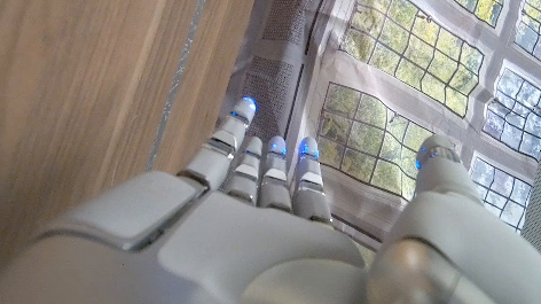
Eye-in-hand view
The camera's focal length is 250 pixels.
Prompt: Of pixel (15,129) and pixel (393,23), which sits deeper in the scene?
Response: Pixel (393,23) is the farther one.

Prompt: Kindly provide the distance between pixel (15,129) and pixel (477,135). I need it in metres.
Response: It's about 0.768 metres.

Prompt: Say the depth of pixel (448,102). I need it in metres.
Response: 0.550 metres or so.

